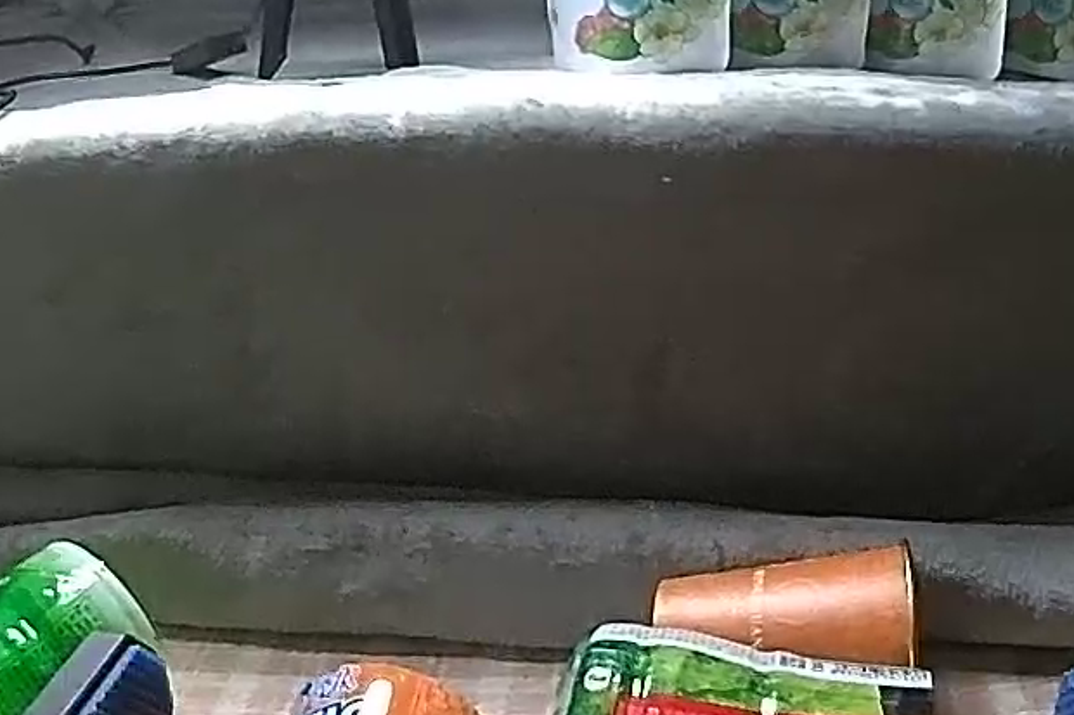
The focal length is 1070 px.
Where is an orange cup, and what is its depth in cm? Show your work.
Location: (825, 608)
Edges: (653, 605), (913, 605)
Apparent span = 913 - 653 = 260 px
Actual span: about 8.3 cm
Distance = focal length * actual span / apparent span = 1070 * 8.3 / 260 = 34.2 cm
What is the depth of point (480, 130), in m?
0.368
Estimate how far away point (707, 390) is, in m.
0.398
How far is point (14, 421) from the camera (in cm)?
41.9
